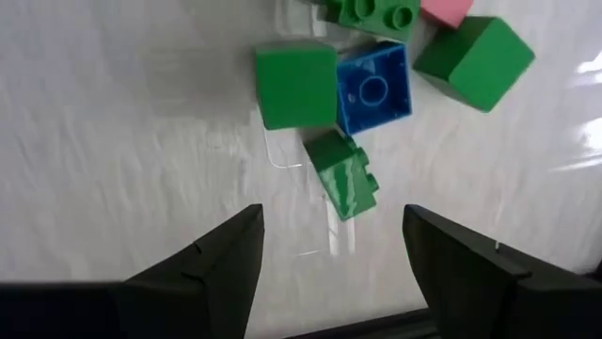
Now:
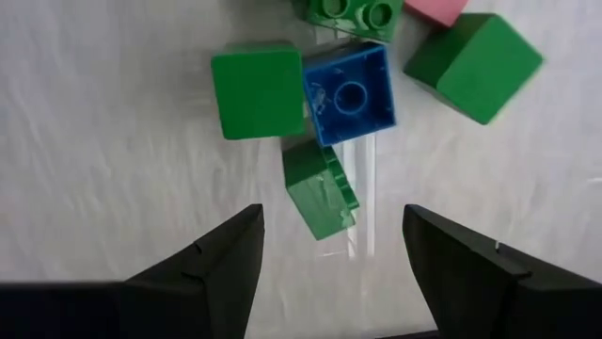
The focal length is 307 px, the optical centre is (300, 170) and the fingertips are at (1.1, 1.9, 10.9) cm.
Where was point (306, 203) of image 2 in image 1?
[333, 187]
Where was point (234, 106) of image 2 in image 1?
[275, 99]
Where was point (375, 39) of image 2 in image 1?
[394, 38]
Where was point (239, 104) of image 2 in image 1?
[279, 97]
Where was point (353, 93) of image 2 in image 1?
[374, 87]
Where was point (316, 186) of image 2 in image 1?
[344, 171]
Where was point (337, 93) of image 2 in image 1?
[361, 87]
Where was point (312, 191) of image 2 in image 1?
[340, 175]
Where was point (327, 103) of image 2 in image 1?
[353, 95]
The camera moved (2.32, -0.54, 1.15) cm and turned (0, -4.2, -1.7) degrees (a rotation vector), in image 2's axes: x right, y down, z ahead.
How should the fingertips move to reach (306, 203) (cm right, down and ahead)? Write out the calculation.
Same point in image 1: (333, 187)
Lens distortion: small
Corrected for the turn = (333, 187) rotated by (0, 4.2, 1.7) degrees = (355, 188)
Parallax in x = 355 - 306 = 49 px
Pixels from centre = 355 - 300 = 55 px
Depth = (focal length × move right - pixels from centre × move ahead) / parallax = (307 × 2.32 - 55 × 1.15) / 49 = (712.24 - 63.25) / 49 = 648.99 / 49 = 13.2 cm
Right of the camera = (x - centre x) × depth / focal length = (306 - 300) × 13.2 / 307 = 0.3 cm
Down from the camera = (y - centre y) × depth / focal length = (203 - 170) × 13.2 / 307 = 1.4 cm
Offset = (right, down, depth) - fingertips = (0.3, 1.4, 13.2) - (1.1, 1.9, 10.9) = (-0.8, -0.5, 2.3) cm
Between the fingers? no
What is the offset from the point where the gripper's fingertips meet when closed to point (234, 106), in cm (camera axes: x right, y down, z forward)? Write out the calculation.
Same point in image 1: (275, 99)
Lens distortion: small
Corrected for the turn = (275, 99) rotated by (0, 4.2, 1.7) degrees = (300, 99)
Parallax in x = 300 - 234 = 66 px
Pixels from centre = 300 - 300 = 0 px
Depth = (focal length × move right - pixels from centre × move ahead) / parallax = (307 × 2.32 - 0 × 1.15) / 66 = (712.24 - 0) / 66 = 712.24 / 66 = 10.8 cm
Right of the camera = (x - centre x) × depth / focal length = (234 - 300) × 10.8 / 307 = -2.3 cm
Down from the camera = (y - centre y) × depth / focal length = (106 - 170) × 10.8 / 307 = -2.3 cm
Offset = (right, down, depth) - fingertips = (-2.3, -2.3, 10.8) - (1.1, 1.9, 10.9) = (-3.4, -4.2, -0.1) cm
Between the fingers? no
